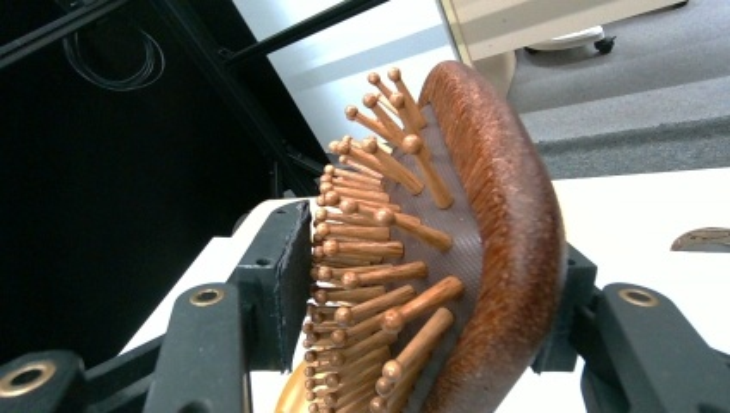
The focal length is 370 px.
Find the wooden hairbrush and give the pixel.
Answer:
[448,250]

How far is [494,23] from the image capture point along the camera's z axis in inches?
45.40

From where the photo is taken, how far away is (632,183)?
308 mm

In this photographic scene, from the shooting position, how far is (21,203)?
100.7 cm

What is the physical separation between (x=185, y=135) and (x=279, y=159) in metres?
0.352

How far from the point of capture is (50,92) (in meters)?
1.059

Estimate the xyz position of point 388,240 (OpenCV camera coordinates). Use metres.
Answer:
(0.006, 0.008, 0.095)

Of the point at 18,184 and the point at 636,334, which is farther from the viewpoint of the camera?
the point at 18,184

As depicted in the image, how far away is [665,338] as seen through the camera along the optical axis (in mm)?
62

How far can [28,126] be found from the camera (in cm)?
101.9

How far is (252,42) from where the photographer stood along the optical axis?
1245mm

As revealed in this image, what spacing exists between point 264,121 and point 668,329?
4.835ft

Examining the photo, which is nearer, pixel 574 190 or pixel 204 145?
pixel 574 190

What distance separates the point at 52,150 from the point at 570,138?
1.606m

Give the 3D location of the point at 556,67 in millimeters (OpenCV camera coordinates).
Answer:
(833, -599, 1593)

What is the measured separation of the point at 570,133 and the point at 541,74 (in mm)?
465

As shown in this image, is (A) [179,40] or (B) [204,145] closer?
(A) [179,40]

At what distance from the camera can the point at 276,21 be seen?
138.4 cm
